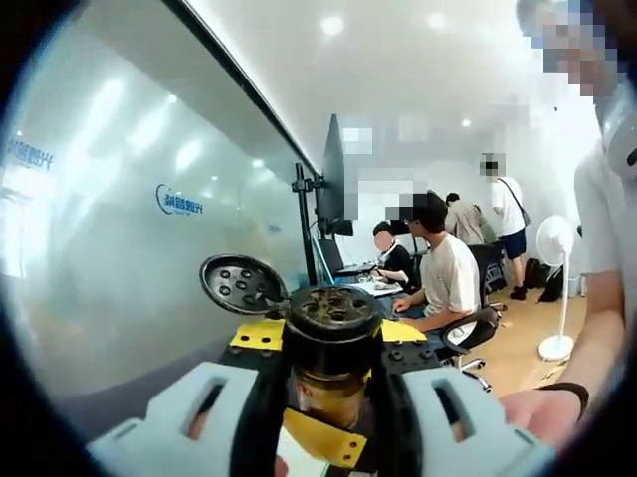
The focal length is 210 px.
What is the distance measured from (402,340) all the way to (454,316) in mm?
980

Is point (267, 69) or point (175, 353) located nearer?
point (175, 353)

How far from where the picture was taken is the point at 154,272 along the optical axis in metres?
0.488

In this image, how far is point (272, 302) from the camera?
0.306 ft

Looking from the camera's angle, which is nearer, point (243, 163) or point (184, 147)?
point (184, 147)

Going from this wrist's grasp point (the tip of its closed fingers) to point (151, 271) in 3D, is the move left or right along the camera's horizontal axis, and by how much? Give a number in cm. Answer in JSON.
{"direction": "left", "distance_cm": 53.2}

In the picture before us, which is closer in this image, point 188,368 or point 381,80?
point 188,368

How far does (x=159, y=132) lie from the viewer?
20.65 inches

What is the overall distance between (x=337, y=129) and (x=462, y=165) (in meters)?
2.939

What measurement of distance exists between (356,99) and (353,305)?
1.984 metres

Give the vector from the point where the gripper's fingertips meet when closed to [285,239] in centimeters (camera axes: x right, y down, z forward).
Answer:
(-31.7, 2.5, 155.1)

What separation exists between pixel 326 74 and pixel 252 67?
56.7cm

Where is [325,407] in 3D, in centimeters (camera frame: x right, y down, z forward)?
(0.1, 8.6, 7.5)

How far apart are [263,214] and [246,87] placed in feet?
3.160

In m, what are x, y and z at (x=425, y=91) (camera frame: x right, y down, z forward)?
(0.938, -1.294, 1.479)

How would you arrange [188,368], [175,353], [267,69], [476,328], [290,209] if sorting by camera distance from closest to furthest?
[188,368], [175,353], [476,328], [267,69], [290,209]

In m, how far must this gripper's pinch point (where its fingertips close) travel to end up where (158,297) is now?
0.649

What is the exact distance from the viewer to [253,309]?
0.085m

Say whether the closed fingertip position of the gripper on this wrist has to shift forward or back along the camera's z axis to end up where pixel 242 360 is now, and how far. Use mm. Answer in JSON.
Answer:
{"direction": "back", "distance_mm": 61}

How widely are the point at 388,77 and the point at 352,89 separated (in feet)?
1.096

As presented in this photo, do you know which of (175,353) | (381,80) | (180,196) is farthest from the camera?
(381,80)

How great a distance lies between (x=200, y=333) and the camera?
620mm

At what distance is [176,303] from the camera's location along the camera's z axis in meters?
0.551

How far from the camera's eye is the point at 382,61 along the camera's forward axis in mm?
1157

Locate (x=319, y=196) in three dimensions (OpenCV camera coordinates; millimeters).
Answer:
(-25, -176, 1070)

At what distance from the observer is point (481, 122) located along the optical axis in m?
1.805

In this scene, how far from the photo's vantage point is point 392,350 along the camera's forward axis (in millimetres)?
71
